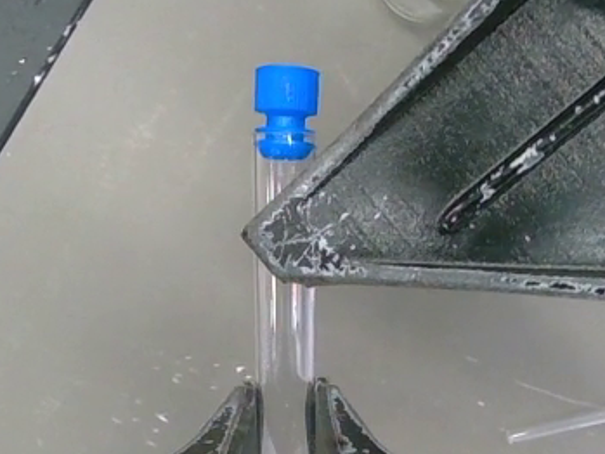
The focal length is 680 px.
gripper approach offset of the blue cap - 0.032 metres
